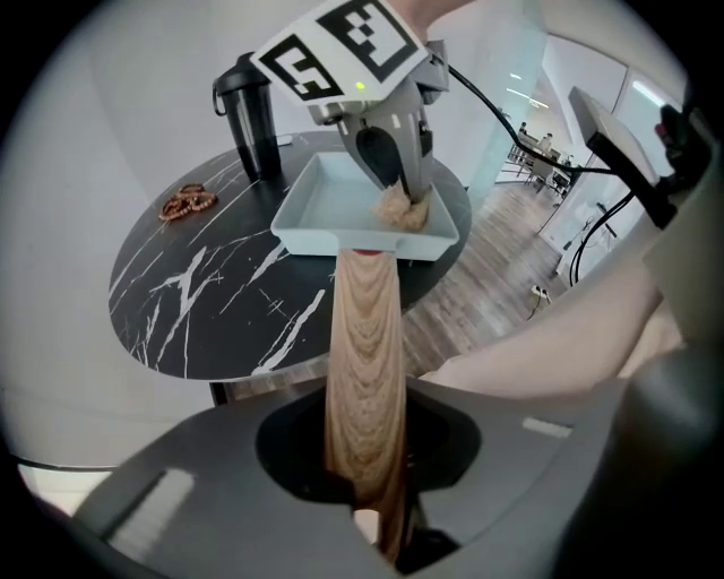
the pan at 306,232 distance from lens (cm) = 13.7
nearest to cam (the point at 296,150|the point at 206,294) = point at 206,294
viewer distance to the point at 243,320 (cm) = 12.7
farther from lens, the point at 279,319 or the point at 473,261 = point at 473,261
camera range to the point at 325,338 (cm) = 12.4
